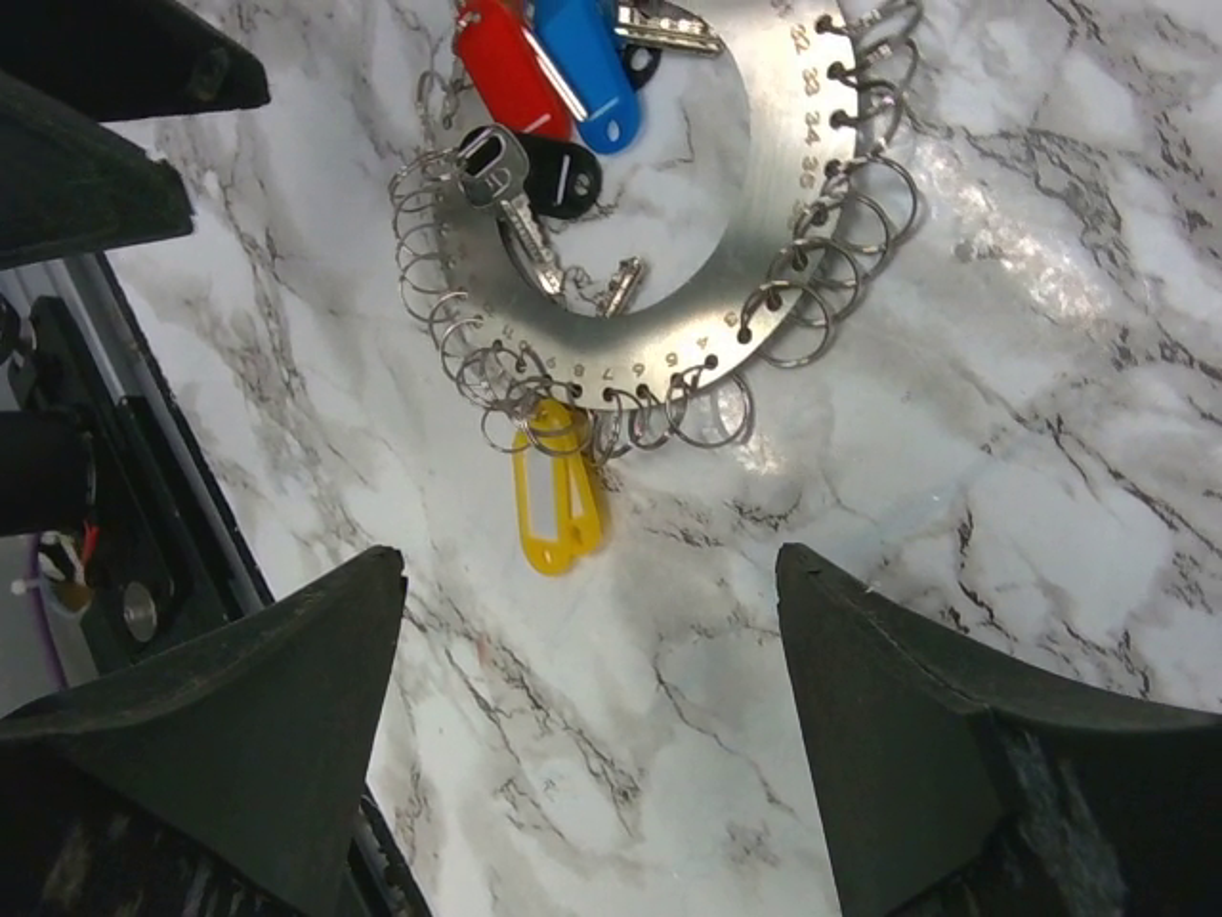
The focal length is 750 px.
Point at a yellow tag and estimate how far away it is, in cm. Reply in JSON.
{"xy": [558, 507], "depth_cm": 22.9}
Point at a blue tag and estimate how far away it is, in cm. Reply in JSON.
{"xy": [575, 33], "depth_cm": 20.6}
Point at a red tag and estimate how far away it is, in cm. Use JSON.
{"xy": [520, 96], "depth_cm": 22.0}
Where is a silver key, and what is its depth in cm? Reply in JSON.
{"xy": [493, 167], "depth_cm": 22.9}
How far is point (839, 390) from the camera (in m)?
0.19
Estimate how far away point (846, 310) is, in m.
0.19
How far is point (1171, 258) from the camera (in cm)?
15.1
